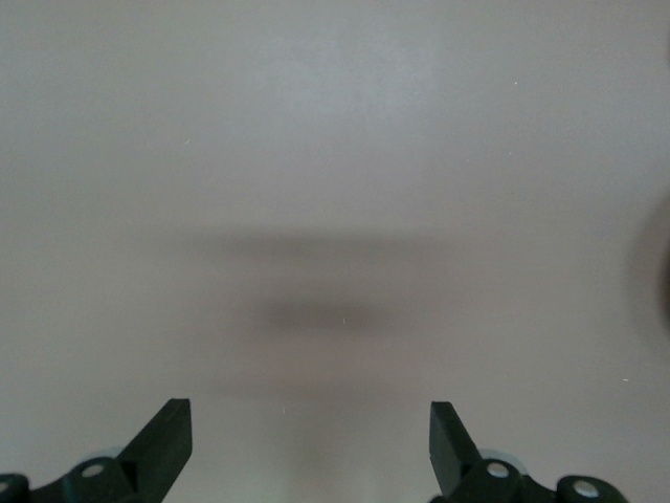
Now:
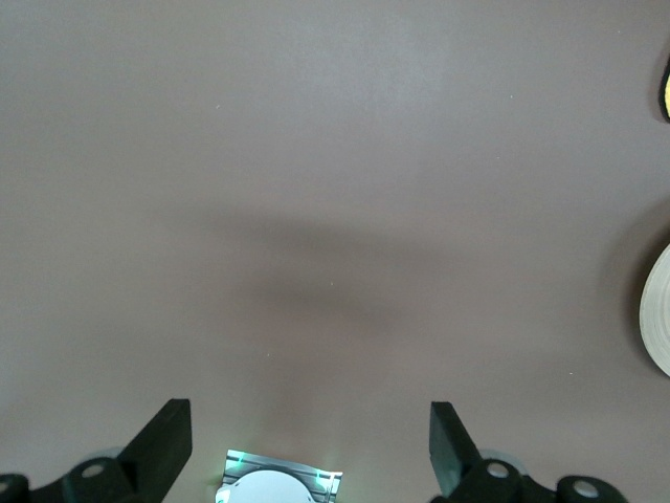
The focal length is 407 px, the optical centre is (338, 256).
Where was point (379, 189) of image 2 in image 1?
[382, 207]
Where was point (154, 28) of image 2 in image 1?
[103, 65]
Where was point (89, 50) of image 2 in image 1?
[32, 100]
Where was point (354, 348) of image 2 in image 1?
[378, 387]
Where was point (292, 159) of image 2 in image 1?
[279, 188]
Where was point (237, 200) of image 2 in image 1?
[223, 243]
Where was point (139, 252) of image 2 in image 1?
[122, 315]
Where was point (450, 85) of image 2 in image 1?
[445, 80]
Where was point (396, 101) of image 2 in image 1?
[387, 106]
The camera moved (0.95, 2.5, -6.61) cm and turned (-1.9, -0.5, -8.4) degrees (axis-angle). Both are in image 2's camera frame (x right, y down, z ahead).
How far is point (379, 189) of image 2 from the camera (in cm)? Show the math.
Same point in image 1: (382, 207)
Lens distortion: small
With the camera's turn undone = (382, 207) rotated by (1.9, 0.5, 8.4) degrees = (393, 201)
Parallax in x = 393 - 379 = 14 px
Pixels from centre = 393 - 338 = 55 px
Depth = (focal length * move right - pixels from centre * move ahead) / parallax = (407 * 0.95 - 55 * (-6.61)) / 14 = (386.65 - (-363.55)) / 14 = 750.2 / 14 = 53.6 cm
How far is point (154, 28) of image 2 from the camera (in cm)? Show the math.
Same point in image 1: (103, 65)
Lens distortion: small
With the camera's turn undone = (103, 65) rotated by (1.9, 0.5, 8.4) degrees = (135, 17)
Parallax in x = 135 - 154 = -19 px
Pixels from centre = 135 - 338 = -203 px
Depth = (focal length * move right - pixels from centre * move ahead) / parallax = (407 * 0.95 - (-203) * (-6.61)) / (-19) = (386.65 - 1341.83) / (-19) = -955.18 / (-19) = 50.3 cm
